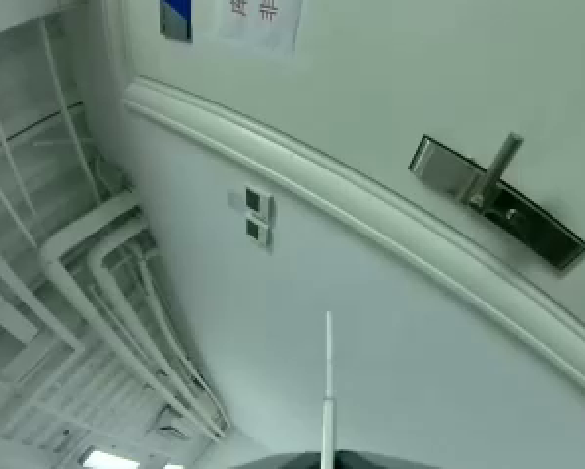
### I'm trying to figure out how much farther back the point at (71, 160) is than the point at (444, 434). Any idea in m? A rough figure will do.
0.43 m.

### How much distance separates the camera from the point at (192, 454) in m? A rough figure will do.
3.65 m.

### The point at (493, 335) or the point at (302, 294): which one is farther away from the camera?
The point at (302, 294).

### between the point at (390, 406) and the point at (562, 255) which is further from camera
The point at (390, 406).

### what's the real distance the point at (562, 255) to the point at (493, 335)
Use m. A rough figure will do.
0.28 m.

### what's the real distance the point at (444, 434) to the point at (192, 454)
Use m. A rough figure will do.
4.29 m.

